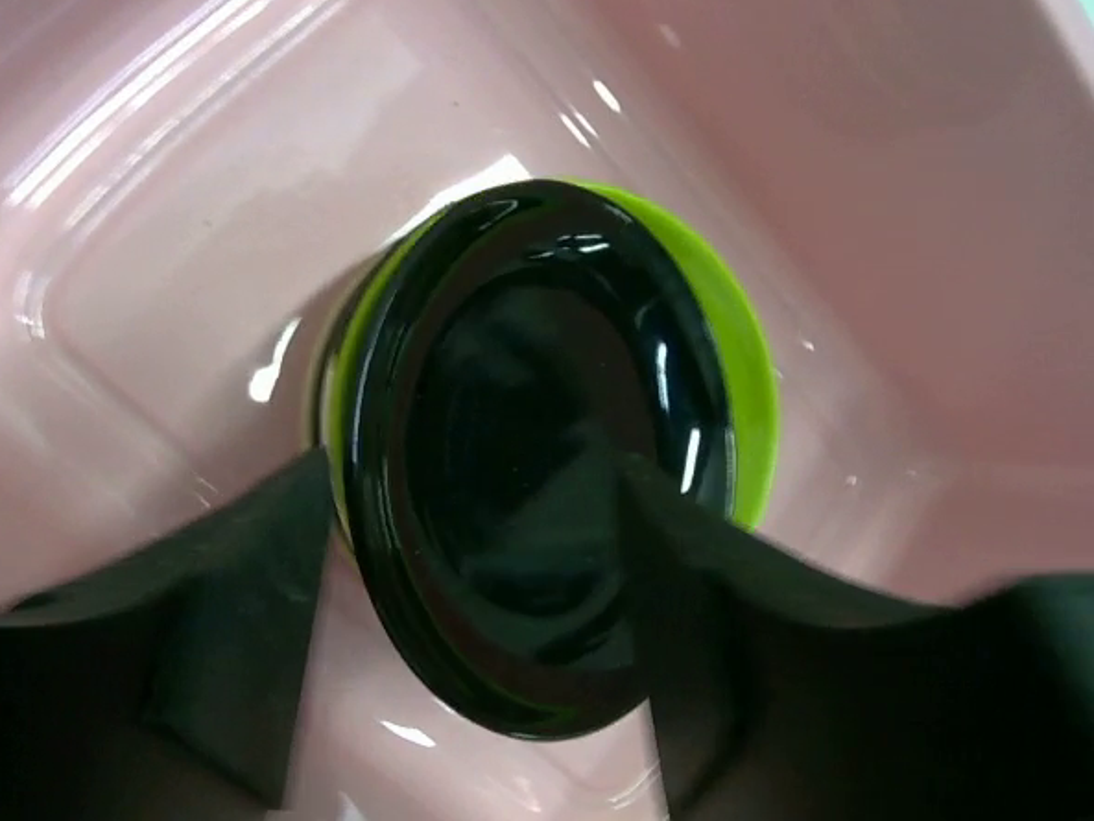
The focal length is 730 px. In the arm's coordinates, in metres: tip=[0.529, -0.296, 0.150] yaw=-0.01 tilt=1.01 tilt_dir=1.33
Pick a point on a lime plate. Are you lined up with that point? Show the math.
Lime plate: pixel (748, 412)
Spot straight below the gripper: (422, 464)
Offset right in the picture ≈ 0.117 m
Offset up in the picture ≈ 0.015 m
Picture right, in the arm's axes = (cos(yaw), sin(yaw)) = (cos(-0.01), sin(-0.01)) = (1.000, -0.010)
Picture up, in the arm's axes = (-sin(yaw), cos(yaw)) = (0.010, 1.000)
Move = offset right × picture right + offset up × picture up = 0.117 × (1.000, -0.010) + 0.015 × (0.010, 1.000) = (0.117, 0.014) m
New position = tip + move = (0.529, -0.296) + (0.117, 0.014) = (0.646, -0.282) m
Length of the move = √(0.117² + 0.014²) = 0.118 m
Lined up (within 0.02 m)? 0.118 ≥ 0.02, so no
